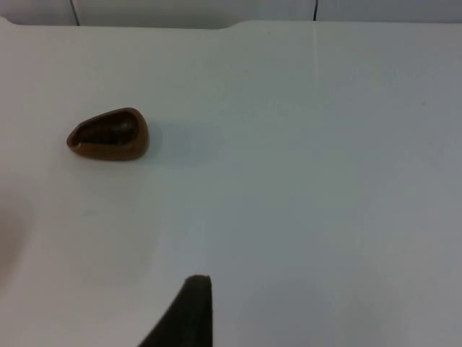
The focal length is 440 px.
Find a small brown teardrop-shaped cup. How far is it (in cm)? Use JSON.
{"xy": [114, 135], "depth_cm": 53.5}
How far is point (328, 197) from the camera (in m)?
0.489
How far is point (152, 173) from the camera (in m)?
0.519
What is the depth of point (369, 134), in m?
0.553
